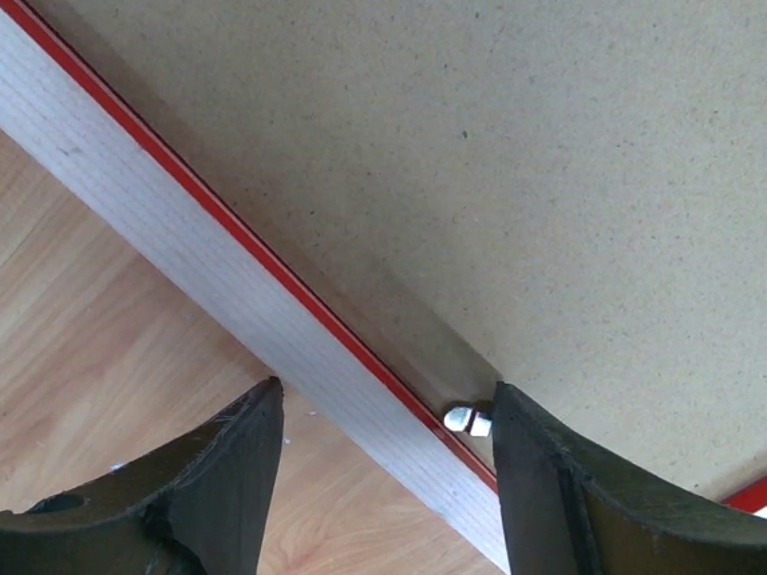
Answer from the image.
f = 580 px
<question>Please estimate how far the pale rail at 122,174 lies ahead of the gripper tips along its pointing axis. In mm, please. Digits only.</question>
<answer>6</answer>
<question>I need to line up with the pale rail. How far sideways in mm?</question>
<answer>left by 47</answer>
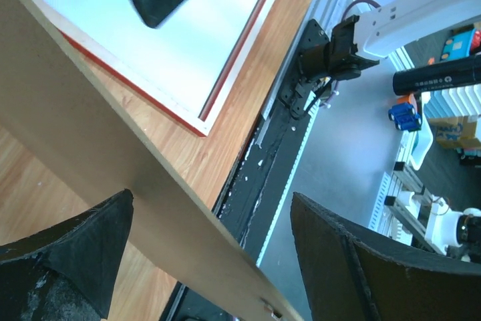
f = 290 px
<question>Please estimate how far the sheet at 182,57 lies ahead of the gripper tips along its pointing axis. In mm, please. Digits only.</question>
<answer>311</answer>
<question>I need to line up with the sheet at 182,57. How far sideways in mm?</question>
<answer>left by 46</answer>
